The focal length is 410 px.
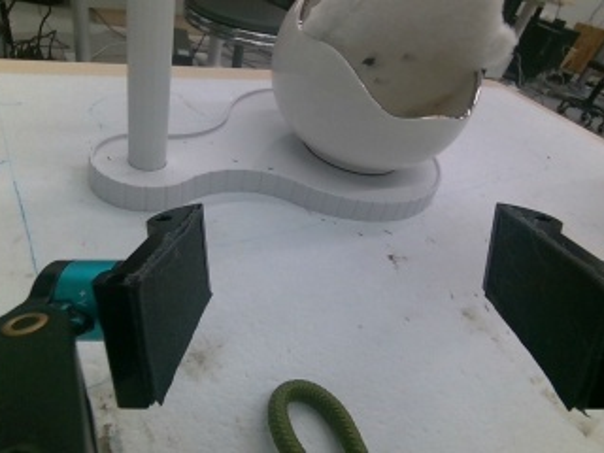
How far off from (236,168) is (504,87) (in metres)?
0.586

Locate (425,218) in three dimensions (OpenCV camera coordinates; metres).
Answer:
(0.086, -0.006, 0.285)

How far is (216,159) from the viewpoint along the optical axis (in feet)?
0.821

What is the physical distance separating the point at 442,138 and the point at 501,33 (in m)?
0.070

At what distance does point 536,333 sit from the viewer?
85 millimetres

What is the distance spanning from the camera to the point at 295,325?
0.185 meters

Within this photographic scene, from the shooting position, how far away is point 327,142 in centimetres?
25.2

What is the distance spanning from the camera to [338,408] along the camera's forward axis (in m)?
0.151

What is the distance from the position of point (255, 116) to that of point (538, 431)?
26.1 cm

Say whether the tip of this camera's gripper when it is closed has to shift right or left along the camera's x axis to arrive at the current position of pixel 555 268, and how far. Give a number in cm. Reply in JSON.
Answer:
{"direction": "right", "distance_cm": 3.8}

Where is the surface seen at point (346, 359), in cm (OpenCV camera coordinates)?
(1.9, 5.8, 17.7)

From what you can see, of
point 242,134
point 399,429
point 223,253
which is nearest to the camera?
point 399,429

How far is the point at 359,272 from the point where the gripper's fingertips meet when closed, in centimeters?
11.3

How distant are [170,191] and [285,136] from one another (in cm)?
10.6

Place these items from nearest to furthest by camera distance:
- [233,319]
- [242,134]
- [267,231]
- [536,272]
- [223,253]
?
[536,272]
[233,319]
[223,253]
[267,231]
[242,134]

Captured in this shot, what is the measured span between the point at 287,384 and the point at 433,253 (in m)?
0.138

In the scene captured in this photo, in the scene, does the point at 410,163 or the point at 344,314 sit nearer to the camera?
the point at 344,314

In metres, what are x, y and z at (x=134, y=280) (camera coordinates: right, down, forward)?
(-0.028, 0.009, 0.071)

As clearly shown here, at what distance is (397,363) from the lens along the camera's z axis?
18.2cm

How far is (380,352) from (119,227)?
0.458 ft

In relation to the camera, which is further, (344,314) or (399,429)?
(344,314)

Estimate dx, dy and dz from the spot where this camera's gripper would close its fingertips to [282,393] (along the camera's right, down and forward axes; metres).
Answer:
(-0.020, 0.054, 0.037)

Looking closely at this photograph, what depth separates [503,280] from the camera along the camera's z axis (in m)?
0.098

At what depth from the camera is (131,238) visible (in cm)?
20.1

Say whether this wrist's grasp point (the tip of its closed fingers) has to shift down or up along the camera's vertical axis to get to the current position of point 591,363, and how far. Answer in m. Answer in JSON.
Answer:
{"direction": "down", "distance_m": 0.017}

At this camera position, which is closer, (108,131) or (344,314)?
(344,314)

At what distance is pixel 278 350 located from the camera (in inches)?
6.81
